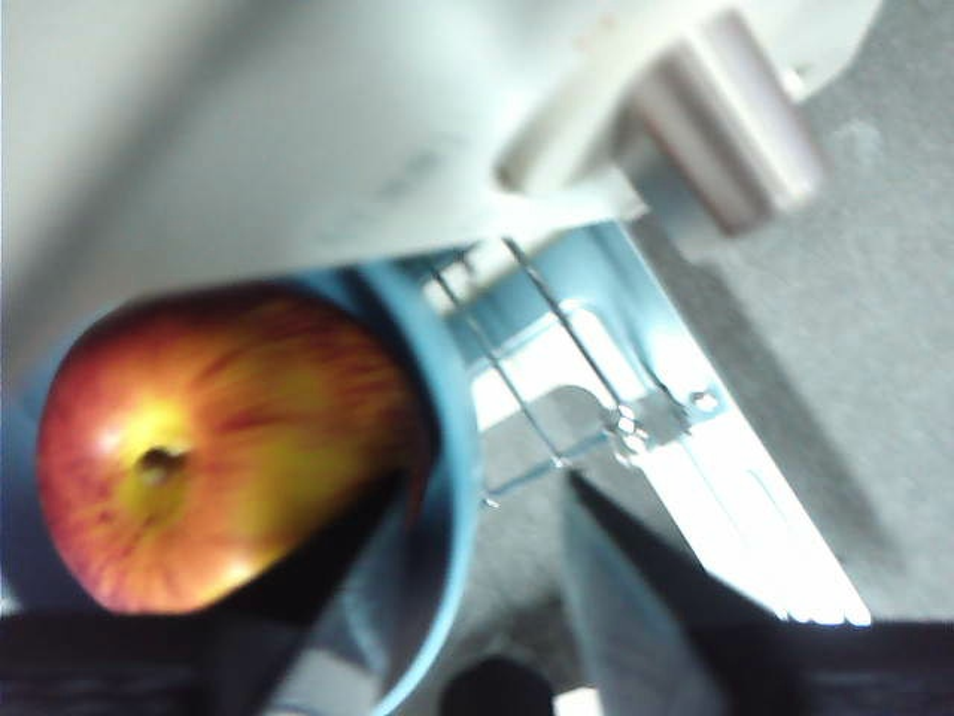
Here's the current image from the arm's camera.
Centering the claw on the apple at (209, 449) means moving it 4.7 cm left and 1.7 cm up.
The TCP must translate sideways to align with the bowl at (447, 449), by 0.8 cm left.
